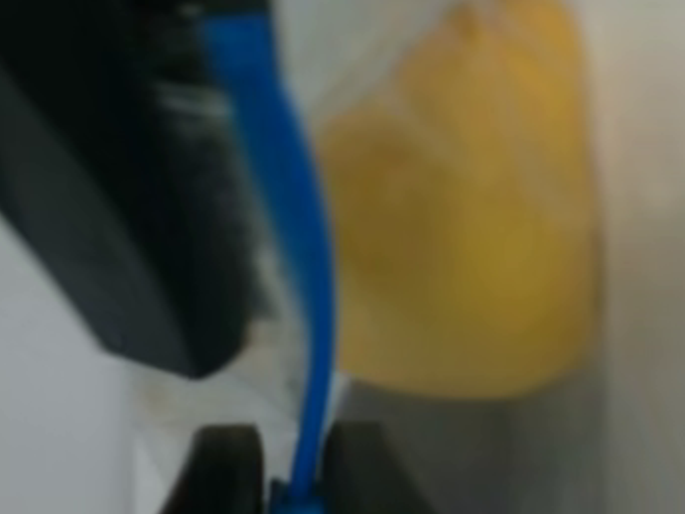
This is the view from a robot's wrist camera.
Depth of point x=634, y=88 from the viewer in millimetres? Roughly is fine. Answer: 259 mm.
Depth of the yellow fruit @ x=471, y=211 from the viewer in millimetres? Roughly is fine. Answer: 234 mm.
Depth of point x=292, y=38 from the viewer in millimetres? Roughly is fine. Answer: 358 mm.
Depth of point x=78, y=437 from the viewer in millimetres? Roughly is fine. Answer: 539 mm.
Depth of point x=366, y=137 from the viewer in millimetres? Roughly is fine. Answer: 238 mm.
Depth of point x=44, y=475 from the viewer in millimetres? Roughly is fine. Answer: 554 mm.
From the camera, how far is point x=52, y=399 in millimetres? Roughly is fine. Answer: 551 mm.
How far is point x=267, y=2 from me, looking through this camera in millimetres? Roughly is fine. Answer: 117 mm.
